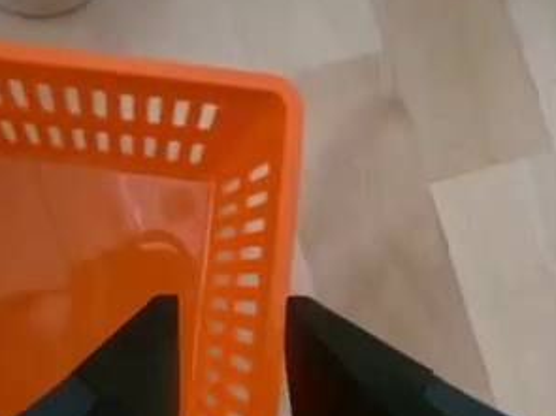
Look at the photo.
farther from camera (the spot at (102, 349) vs the spot at (406, 125)): the spot at (406, 125)
direct distance the spot at (357, 275)–the spot at (470, 377): 4.9 centimeters
3D distance between the spot at (406, 125) and the spot at (102, 349): 15.6 centimeters
depth at the spot at (415, 236): 20.9 centimeters
nearest pick (the spot at (400, 381), the spot at (357, 275)): the spot at (400, 381)
the spot at (415, 236) → the spot at (400, 381) length: 13.6 centimeters
the spot at (470, 377) observed depth: 20.6 centimeters
the spot at (168, 44) depth estimate: 19.9 centimeters
